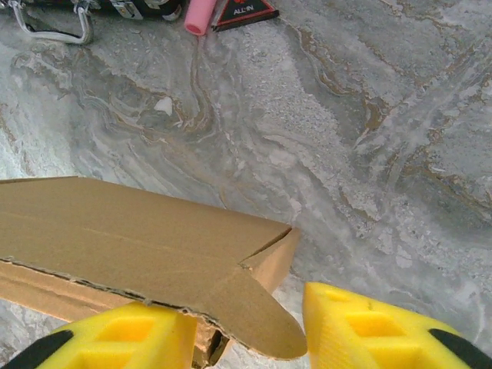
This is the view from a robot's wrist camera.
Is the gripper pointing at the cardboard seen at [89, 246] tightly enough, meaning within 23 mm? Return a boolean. false
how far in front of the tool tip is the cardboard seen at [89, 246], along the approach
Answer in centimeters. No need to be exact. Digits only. 2
